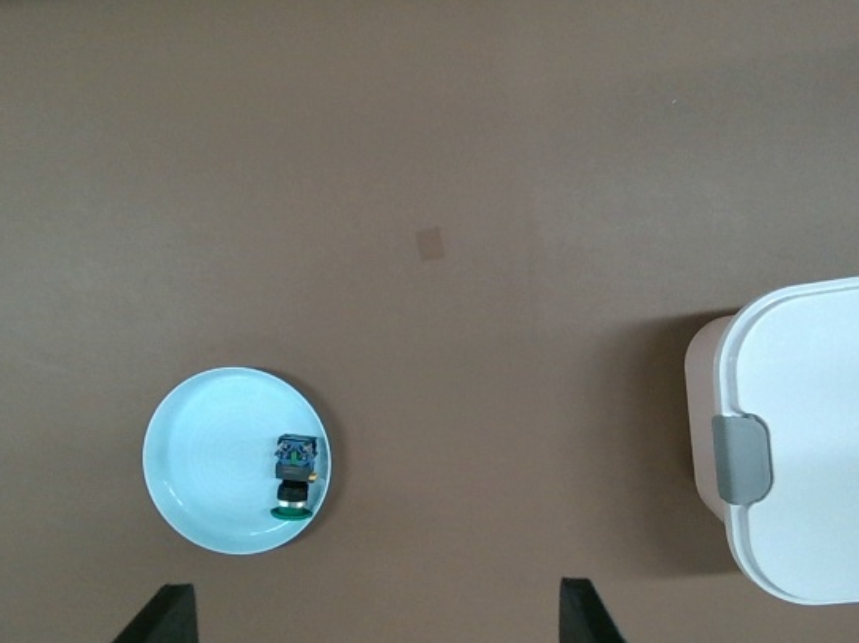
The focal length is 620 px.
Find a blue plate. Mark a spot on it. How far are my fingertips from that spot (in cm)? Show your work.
Where the fingertips would meet: at (381, 592), depth: about 16.4 cm
Blue plate: at (200, 447), depth: about 61.2 cm
Forward = object depth - fingertip depth = 61.2 - 16.4 = 44.8 cm
Right of the fingertips: about -20.9 cm
Down from the fingertips: about 2.5 cm
Distance = sqrt(forward^2 + right^2 + down^2) = sqrt(44.8^2 + (-20.9)^2 + 2.5^2) = 49.5 cm
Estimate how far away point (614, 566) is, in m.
0.605
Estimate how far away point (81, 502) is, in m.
0.623
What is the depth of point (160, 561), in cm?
62.5
